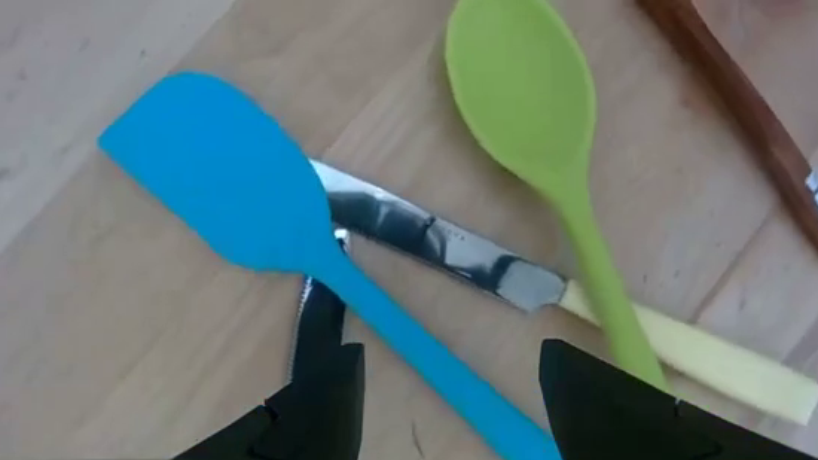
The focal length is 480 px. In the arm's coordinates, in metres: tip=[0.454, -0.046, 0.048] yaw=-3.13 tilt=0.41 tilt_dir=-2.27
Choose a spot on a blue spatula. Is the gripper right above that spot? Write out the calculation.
Blue spatula: at (238, 195)
Spot straight below the gripper: (401, 328)
Offset right in the picture ~ -0.047 m
Offset up in the picture ~ 0.040 m
Picture right, in the arm's axes = (cos(yaw), sin(yaw)) = (cos(-3.13), sin(-3.13)) = (-1.000, -0.012)
Picture up, in the arm's axes = (-sin(yaw), cos(yaw)) = (0.012, -1.000)
Move = offset right * picture right + offset up * picture up = -0.047 * (-1.000, -0.012) + 0.040 * (0.012, -1.000) = (0.047, -0.039) m
Goal = tip + move = (0.454, -0.046) + (0.047, -0.039) = (0.501, -0.085) m
Length of the move = sqrt(0.047**2 + (-0.039)**2) = 0.061 m
Lined up (within 0.02 m)? 0.061 >= 0.02, so no
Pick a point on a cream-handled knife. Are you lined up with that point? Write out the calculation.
Cream-handled knife: at (438, 252)
Spot straight below the gripper: (401, 328)
Offset right in the picture ~ 0.013 m
Offset up in the picture ~ 0.023 m
Picture right, in the arm's axes = (cos(yaw), sin(yaw)) = (cos(-3.13), sin(-3.13)) = (-1.000, -0.012)
Picture up, in the arm's axes = (-sin(yaw), cos(yaw)) = (0.012, -1.000)
Move = offset right * picture right + offset up * picture up = 0.013 * (-1.000, -0.012) + 0.023 * (0.012, -1.000) = (-0.013, -0.023) m
Goal = tip + move = (0.454, -0.046) + (-0.013, -0.023) = (0.441, -0.069) m
Length of the move = sqrt((-0.013)**2 + (-0.023)**2) = 0.026 m
Lined up (within 0.02 m)? 0.026 >= 0.02, so no
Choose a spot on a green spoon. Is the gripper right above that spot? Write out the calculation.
Green spoon: at (519, 90)
Spot straight below the gripper: (401, 328)
Offset right in the picture ~ 0.037 m
Offset up in the picture ~ 0.074 m
Picture right, in the arm's axes = (cos(yaw), sin(yaw)) = (cos(-3.13), sin(-3.13)) = (-1.000, -0.012)
Picture up, in the arm's axes = (-sin(yaw), cos(yaw)) = (0.012, -1.000)
Move = offset right * picture right + offset up * picture up = 0.037 * (-1.000, -0.012) + 0.074 * (0.012, -1.000) = (-0.036, -0.074) m
Goal = tip + move = (0.454, -0.046) + (-0.036, -0.074) = (0.418, -0.120) m
Length of the move = sqrt((-0.036)**2 + (-0.074)**2) = 0.082 m
Lined up (within 0.02 m)? 0.082 >= 0.02, so no
